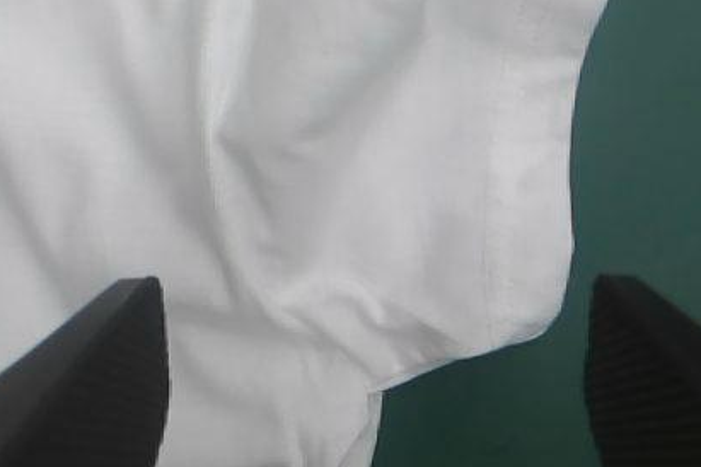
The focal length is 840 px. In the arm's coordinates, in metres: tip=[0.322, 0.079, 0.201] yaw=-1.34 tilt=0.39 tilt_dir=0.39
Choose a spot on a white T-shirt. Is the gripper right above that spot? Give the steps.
White T-shirt: pixel (229, 23)
Where the gripper would land: (391, 239)
Offset right in the image ~ -0.046 m
Offset up in the image ~ 0.059 m
Image right, in the arm's axes = (cos(yaw), sin(yaw)) = (cos(-1.34), sin(-1.34)) = (0.229, -0.973)
Image up, in the arm's axes = (-sin(yaw), cos(yaw)) = (0.973, 0.229)
Move = offset right * image right + offset up * image up = -0.046 * (0.229, -0.973) + 0.059 * (0.973, 0.229) = (0.047, 0.058) m
Goal = tip + move = (0.322, 0.079) + (0.047, 0.058) = (0.369, 0.137) m
Length of the move = sqrt(0.047**2 + 0.058**2) = 0.075 m
Lined up (within 0.02 m)? 0.075 >= 0.02, so no
